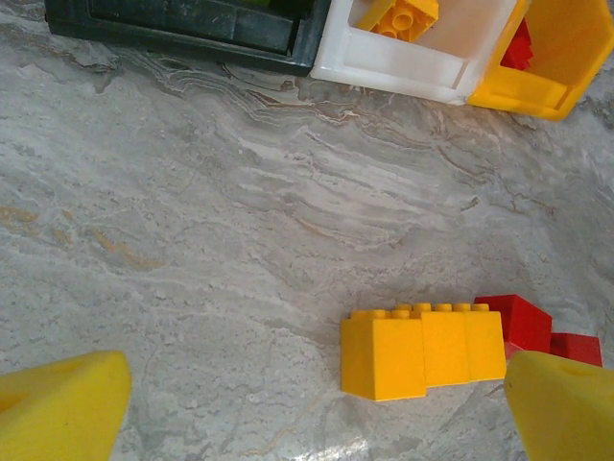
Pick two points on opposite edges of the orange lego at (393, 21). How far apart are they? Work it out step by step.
Real size ≈ 5.0 cm
Edge pixels: (359, 21), (435, 21)
Size in the image = 435 − 359 = 76 px
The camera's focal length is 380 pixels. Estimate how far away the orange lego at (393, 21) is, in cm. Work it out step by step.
Distance = focal length × real size ÷ size in the image = 380 × 5.0 ÷ 76 = 25.0 cm
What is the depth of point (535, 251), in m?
0.308
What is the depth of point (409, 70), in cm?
22.9
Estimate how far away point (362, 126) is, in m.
0.252
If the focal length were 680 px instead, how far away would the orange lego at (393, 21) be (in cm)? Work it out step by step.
Distance = focal length × real size ÷ size in the image = 680 × 5.0 ÷ 76 = 44.7 cm
